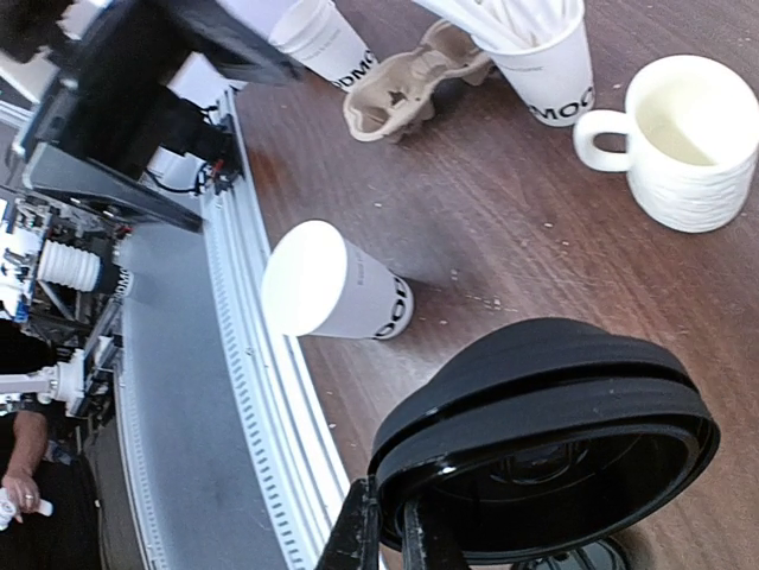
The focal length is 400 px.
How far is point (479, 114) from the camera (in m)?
0.37
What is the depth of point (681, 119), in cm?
23.0
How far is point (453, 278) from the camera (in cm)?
34.4
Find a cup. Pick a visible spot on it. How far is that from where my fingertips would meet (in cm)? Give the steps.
Where the fingertips would meet: at (391, 497), depth ≈ 9.2 cm
Cup: at (323, 287), depth ≈ 27.4 cm
Forward = object depth − fingertip depth = 27.4 − 9.2 = 18.2 cm
Right of the fingertips ≈ -4.4 cm
Down from the fingertips ≈ -5.1 cm
Total distance = √(forward² + right² + down²) = √(18.2² + (-4.4)² + (-5.1)²) = 19.4 cm
